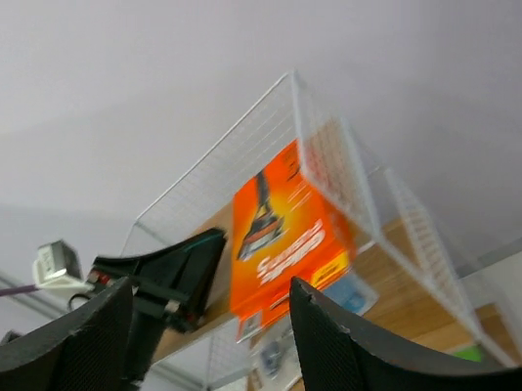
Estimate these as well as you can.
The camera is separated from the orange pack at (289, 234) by 29.2 centimetres.
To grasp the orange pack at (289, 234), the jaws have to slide right.
